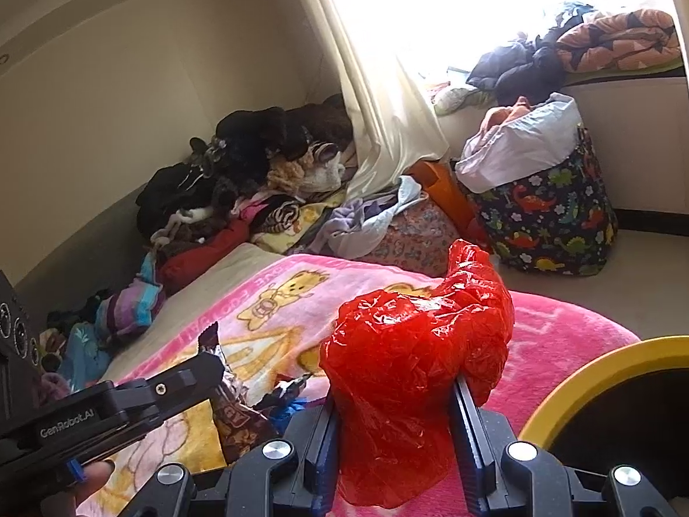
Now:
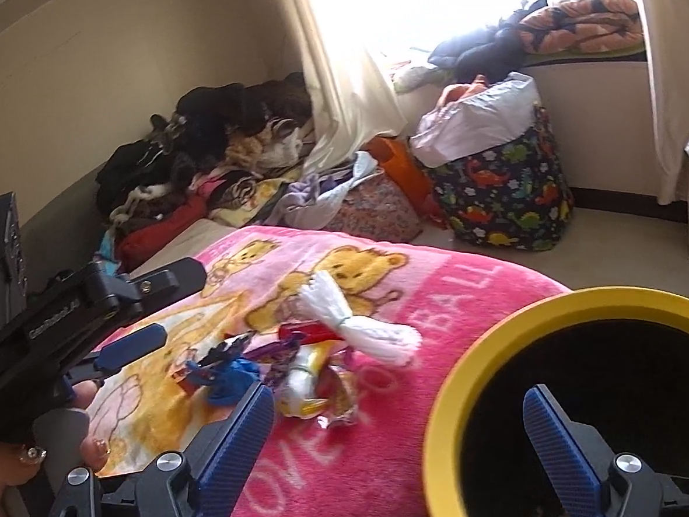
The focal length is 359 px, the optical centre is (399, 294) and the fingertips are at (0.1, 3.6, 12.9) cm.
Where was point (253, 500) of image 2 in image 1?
out of view
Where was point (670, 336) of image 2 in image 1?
out of view
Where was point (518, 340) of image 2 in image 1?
[588, 393]
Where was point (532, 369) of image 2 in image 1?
[597, 421]
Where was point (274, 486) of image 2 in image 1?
out of view
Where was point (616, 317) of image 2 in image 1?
[679, 366]
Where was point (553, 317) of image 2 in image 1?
[620, 369]
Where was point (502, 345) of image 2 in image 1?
[573, 399]
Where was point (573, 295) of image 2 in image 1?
[639, 346]
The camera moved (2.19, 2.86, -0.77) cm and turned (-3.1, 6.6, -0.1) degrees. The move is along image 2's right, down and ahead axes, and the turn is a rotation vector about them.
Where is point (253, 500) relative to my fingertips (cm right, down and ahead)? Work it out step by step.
Same point in image 1: out of view, so can't triangulate
Depth by eye ≈ 24.2 cm
Right of the camera ≈ -12.0 cm
Down from the camera ≈ 16.9 cm
Offset = (right, down, depth) - fingertips = (-12.0, 16.9, 24.2) - (0.1, 3.6, 12.9) = (-12.1, 13.3, 11.3) cm
Between the fingers? no
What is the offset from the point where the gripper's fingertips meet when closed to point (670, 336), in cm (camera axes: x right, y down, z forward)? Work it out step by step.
Same point in image 1: out of view, so can't triangulate
Depth by eye ≈ 24.0 cm
Right of the camera ≈ 23.1 cm
Down from the camera ≈ 3.6 cm
Offset = (right, down, depth) - fingertips = (23.1, 3.6, 24.0) - (0.1, 3.6, 12.9) = (23.0, 0.0, 11.1) cm
Between the fingers? no
